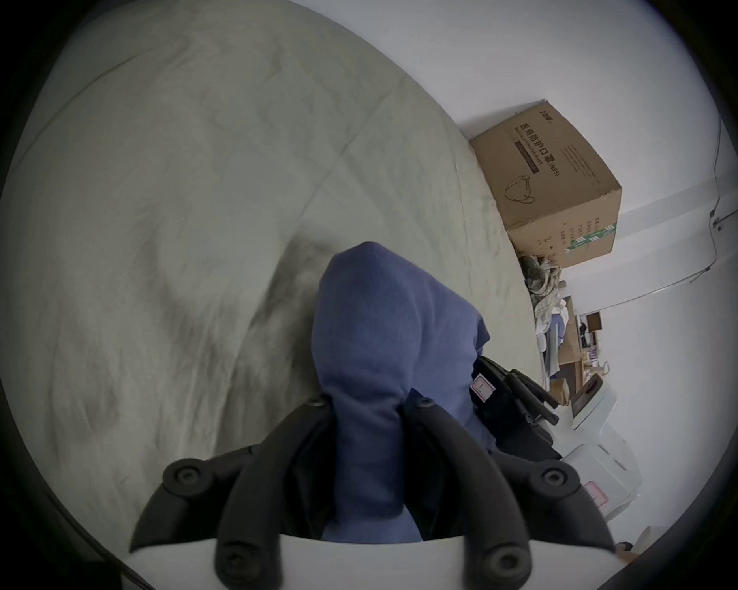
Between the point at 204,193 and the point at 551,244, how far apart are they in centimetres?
101.9

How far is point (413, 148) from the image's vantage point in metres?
0.27

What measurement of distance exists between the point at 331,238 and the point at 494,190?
0.88 metres

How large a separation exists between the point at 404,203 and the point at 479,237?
9.03 inches

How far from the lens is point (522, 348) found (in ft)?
1.44

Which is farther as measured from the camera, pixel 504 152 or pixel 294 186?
pixel 504 152

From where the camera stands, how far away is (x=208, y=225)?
85 millimetres

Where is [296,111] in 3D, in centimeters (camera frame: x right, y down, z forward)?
(-6.0, -15.0, 13.6)

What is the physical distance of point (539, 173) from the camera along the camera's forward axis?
59.0 cm

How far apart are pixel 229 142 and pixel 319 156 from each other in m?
0.07

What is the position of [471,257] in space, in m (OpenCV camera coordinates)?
(0.149, -0.054, 0.300)

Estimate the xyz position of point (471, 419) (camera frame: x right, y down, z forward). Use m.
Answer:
(0.080, 0.099, 0.147)

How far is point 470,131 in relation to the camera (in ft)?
2.73

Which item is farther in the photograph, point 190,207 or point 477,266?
point 477,266

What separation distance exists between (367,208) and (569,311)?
191.8cm

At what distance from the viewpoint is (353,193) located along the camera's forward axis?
158 millimetres

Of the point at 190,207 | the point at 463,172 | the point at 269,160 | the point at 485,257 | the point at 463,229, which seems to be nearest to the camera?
the point at 190,207

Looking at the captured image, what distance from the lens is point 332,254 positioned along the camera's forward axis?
13.3cm

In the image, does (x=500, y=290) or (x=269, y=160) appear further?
(x=500, y=290)

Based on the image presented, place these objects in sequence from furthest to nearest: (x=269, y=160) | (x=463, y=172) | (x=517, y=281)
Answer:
(x=517, y=281) > (x=463, y=172) > (x=269, y=160)

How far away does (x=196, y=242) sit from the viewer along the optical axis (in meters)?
0.08

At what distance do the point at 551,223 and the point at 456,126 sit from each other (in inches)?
23.65

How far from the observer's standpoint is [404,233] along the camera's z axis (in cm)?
19.0
